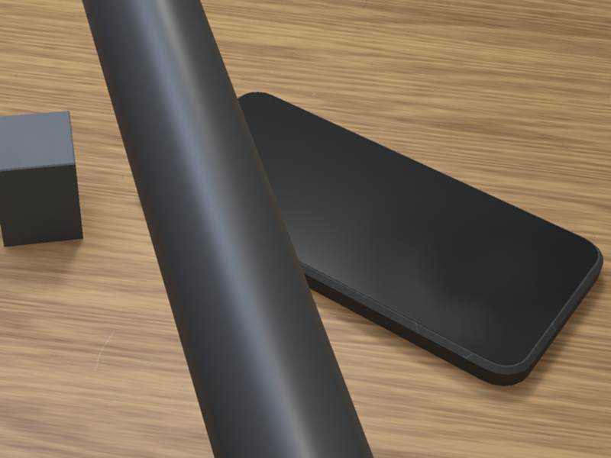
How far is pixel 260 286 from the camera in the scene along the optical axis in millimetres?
164

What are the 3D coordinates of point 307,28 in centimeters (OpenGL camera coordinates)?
(0.1, 8.1, -44.4)

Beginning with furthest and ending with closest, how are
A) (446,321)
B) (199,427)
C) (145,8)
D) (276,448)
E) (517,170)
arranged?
1. (517,170)
2. (446,321)
3. (199,427)
4. (145,8)
5. (276,448)

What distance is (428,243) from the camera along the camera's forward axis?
341 mm

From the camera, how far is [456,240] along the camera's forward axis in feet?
1.124

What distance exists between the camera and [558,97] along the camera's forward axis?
41.8cm

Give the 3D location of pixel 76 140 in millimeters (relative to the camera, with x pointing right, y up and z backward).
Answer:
(-79, 31, -381)

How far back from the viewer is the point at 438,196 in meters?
0.358

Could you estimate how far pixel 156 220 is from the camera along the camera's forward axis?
0.582 feet

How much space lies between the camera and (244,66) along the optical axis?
42.1 centimetres

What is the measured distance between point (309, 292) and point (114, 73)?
0.185 ft

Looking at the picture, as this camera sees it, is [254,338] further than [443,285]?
No

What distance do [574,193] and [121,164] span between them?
0.154m

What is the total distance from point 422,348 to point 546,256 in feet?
0.175

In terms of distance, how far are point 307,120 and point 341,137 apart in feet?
0.047

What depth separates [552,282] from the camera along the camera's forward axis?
0.331 m

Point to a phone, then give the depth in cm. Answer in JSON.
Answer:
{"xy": [420, 245], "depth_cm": 34.0}

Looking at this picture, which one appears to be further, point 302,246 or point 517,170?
point 517,170
